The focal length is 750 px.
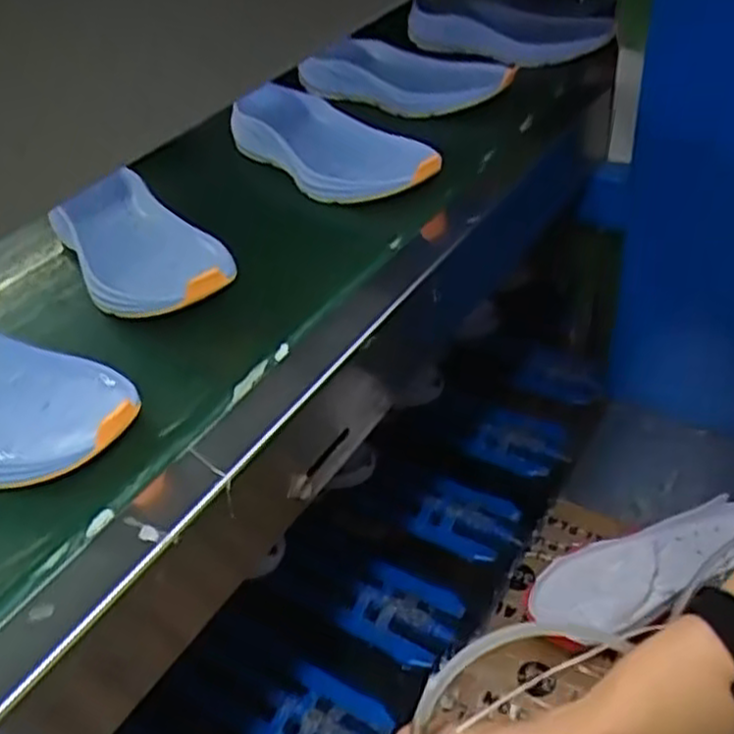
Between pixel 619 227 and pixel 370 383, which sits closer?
pixel 619 227

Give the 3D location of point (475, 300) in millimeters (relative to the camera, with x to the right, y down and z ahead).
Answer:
(129, -79, 896)

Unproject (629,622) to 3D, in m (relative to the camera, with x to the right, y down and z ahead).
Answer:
(0.236, 0.230, 0.676)

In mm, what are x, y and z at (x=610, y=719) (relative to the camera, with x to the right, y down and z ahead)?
(109, 158, 337)

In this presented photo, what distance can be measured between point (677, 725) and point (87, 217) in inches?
19.44

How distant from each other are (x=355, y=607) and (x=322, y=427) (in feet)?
0.636

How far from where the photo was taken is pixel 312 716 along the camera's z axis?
27.57 inches

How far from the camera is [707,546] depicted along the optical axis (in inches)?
28.83

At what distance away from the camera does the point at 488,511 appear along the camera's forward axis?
85.3cm

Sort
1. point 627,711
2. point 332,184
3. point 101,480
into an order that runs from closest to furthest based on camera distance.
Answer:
point 627,711
point 101,480
point 332,184

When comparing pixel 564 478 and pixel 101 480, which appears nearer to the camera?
pixel 101 480

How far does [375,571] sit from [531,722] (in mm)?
479

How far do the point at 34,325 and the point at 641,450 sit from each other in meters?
0.657

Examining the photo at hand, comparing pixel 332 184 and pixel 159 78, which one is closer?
pixel 332 184

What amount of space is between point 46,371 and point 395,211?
275 millimetres

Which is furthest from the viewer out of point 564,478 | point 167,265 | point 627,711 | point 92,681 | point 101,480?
point 564,478

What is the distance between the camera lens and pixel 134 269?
520 mm

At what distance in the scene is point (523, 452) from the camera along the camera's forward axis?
902 mm

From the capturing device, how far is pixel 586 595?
2.280ft

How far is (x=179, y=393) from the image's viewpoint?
464mm

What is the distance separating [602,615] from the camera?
2.238ft

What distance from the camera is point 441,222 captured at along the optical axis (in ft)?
1.928

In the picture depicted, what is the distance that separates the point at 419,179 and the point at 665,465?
1.551 feet
